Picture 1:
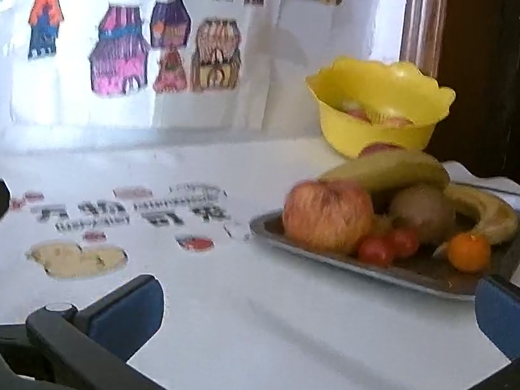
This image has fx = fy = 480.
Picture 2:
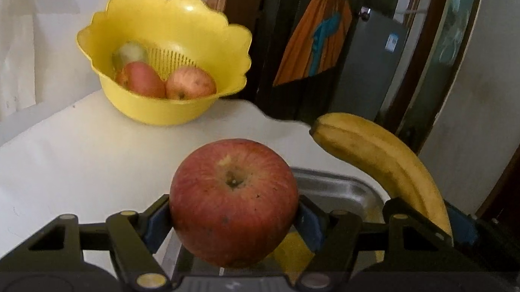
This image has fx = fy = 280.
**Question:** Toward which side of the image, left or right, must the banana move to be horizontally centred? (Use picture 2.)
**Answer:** left

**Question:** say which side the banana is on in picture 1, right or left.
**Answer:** right

